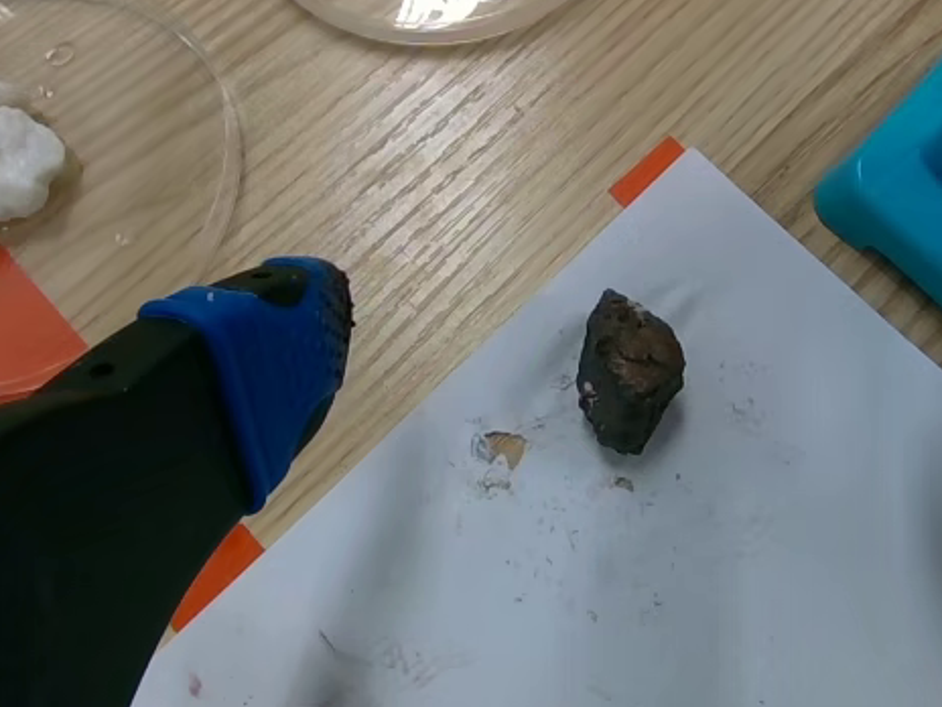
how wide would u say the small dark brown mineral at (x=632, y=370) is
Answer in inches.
0.7
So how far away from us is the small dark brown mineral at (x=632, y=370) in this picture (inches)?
5.4
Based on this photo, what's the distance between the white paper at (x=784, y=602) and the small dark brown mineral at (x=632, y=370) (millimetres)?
52
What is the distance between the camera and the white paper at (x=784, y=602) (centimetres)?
14.5
